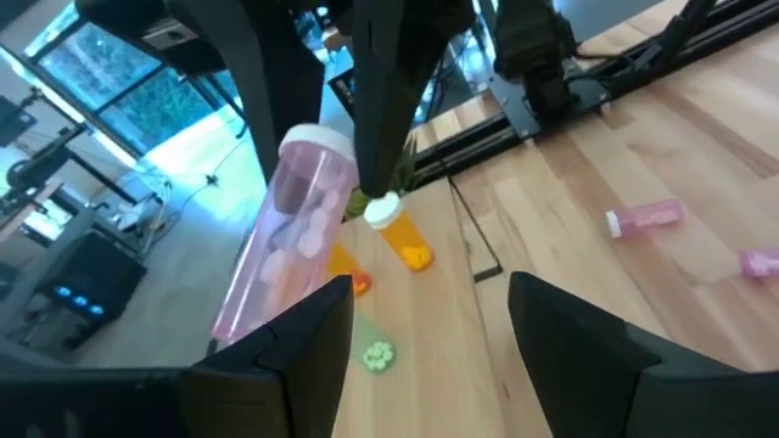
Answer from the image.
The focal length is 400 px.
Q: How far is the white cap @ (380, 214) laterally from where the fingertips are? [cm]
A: 1.9 cm to the left.
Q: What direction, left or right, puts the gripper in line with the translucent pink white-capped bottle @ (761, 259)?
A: Right.
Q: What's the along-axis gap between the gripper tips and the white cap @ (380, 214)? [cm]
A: 15.0 cm.
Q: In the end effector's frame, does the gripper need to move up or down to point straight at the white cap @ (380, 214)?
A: Down.
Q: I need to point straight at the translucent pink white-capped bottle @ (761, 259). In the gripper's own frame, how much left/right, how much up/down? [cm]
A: 28.4 cm to the right and 7.9 cm down.
